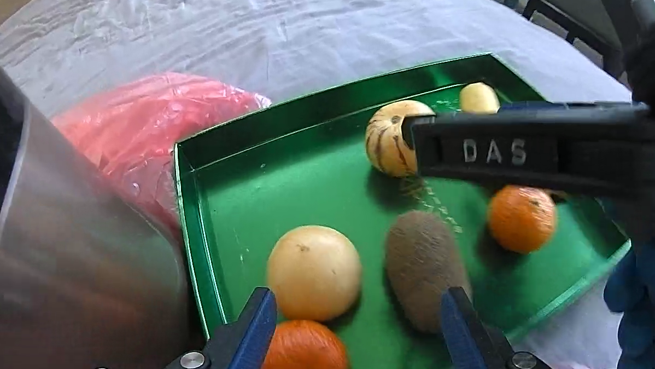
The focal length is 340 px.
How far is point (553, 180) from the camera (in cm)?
7.6
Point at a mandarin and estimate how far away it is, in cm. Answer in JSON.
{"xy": [303, 365], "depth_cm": 13.5}
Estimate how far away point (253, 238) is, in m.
0.213
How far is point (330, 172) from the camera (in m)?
0.243
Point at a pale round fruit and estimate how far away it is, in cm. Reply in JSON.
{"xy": [314, 280], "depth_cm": 16.0}
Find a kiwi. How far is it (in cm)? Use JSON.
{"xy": [426, 271], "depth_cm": 16.7}
